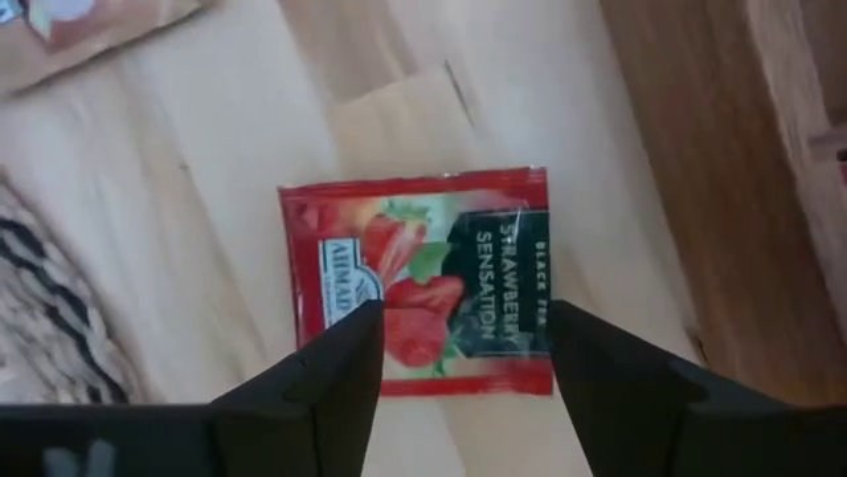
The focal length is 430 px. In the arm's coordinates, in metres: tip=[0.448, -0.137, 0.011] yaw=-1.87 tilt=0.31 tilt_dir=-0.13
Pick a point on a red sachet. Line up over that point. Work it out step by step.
Red sachet: at (421, 280)
Going straight down, the gripper lands at: (464, 309)
Error right in the image ~ -0.011 m
Error up in the image ~ 0.008 m
Image right, in the arm's axes = (cos(yaw), sin(yaw)) = (cos(-1.87), sin(-1.87)) = (-0.295, -0.956)
Image up, in the arm's axes = (-sin(yaw), cos(yaw)) = (0.956, -0.295)
Move = error right * image right + error up * image up = -0.011 * (-0.295, -0.956) + 0.008 * (0.956, -0.295) = (0.011, 0.008) m
New position = tip + move = (0.448, -0.137) + (0.011, 0.008) = (0.459, -0.129) m
Length of the move = sqrt(0.011**2 + 0.008**2) = 0.014 m
Lined up to begin with (within 0.02 m)? 0.014 < 0.02, so yes
